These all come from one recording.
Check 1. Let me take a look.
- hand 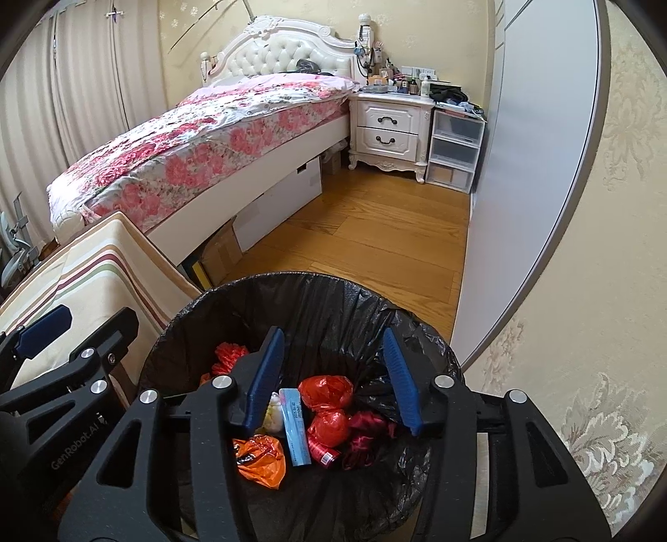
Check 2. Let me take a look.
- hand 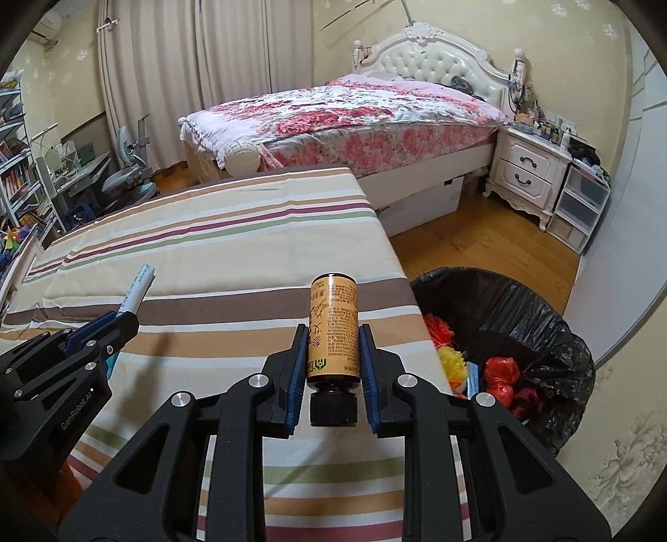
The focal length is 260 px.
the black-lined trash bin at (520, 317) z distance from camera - 0.282 metres
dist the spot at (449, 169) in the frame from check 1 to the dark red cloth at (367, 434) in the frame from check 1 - 1.671 metres
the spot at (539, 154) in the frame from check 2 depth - 1.098 metres
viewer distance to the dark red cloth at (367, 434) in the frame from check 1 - 0.202 metres
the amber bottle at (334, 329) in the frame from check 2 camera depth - 0.107 metres
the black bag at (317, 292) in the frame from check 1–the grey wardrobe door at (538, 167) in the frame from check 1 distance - 0.433 metres
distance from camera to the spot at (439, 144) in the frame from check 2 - 1.018 metres
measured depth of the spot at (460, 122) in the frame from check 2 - 1.013 metres
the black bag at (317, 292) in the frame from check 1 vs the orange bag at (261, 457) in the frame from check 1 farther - the black bag
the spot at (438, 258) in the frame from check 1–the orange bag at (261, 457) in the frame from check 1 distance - 1.089 metres
